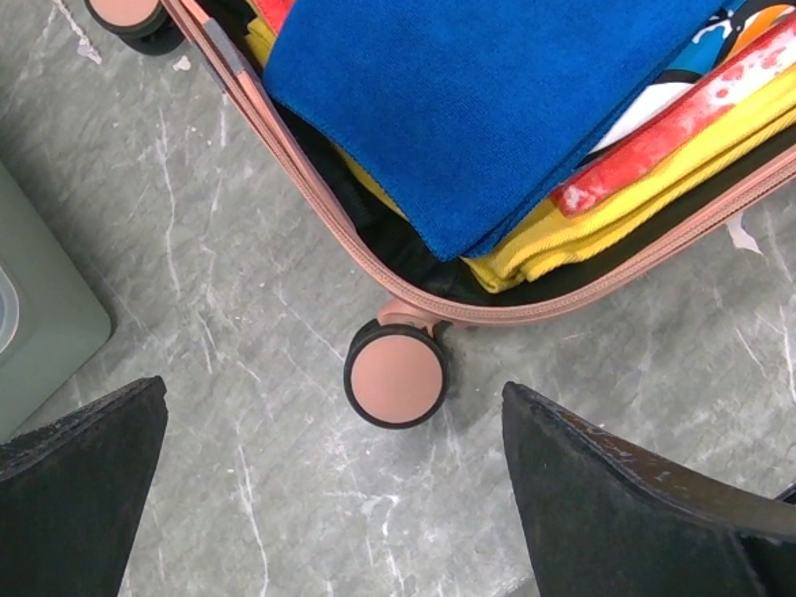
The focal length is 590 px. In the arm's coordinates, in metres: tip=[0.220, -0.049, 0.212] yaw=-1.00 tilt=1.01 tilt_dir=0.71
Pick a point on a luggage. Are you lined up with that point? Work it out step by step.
Luggage: pixel (397, 360)
Where the gripper would land if lowered vertically: (408, 390)
Offset right in the image ≈ -0.006 m
Offset up in the image ≈ 0.015 m
Image right, in the arm's axes = (cos(yaw), sin(yaw)) = (cos(-1.00), sin(-1.00)) = (0.540, -0.841)
Image up, in the arm's axes = (-sin(yaw), cos(yaw)) = (0.841, 0.540)
Move = offset right × image right + offset up × image up = -0.006 × (0.540, -0.841) + 0.015 × (0.841, 0.540) = (0.009, 0.013) m
New position = tip + move = (0.220, -0.049) + (0.009, 0.013) = (0.229, -0.036) m
Distance to move = √(0.009² + 0.013²) = 0.016 m
Lined up (within 0.02 m)? 0.016 < 0.02, so yes
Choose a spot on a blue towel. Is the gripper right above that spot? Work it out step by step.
Blue towel: pixel (465, 88)
Where the gripper would land if lowered vertically: (408, 390)
Offset right in the image ≈ 0.032 m
Offset up in the image ≈ 0.123 m
Image right, in the arm's axes = (cos(yaw), sin(yaw)) = (cos(-1.00), sin(-1.00)) = (0.540, -0.841)
Image up, in the arm's axes = (-sin(yaw), cos(yaw)) = (0.841, 0.540)
Move = offset right × image right + offset up × image up = 0.032 × (0.540, -0.841) + 0.123 × (0.841, 0.540) = (0.121, 0.040) m
New position = tip + move = (0.220, -0.049) + (0.121, 0.040) = (0.341, -0.009) m
Distance to move = √(0.121² + 0.040²) = 0.127 m
Lined up (within 0.02 m)? 0.127 ≥ 0.02, so no
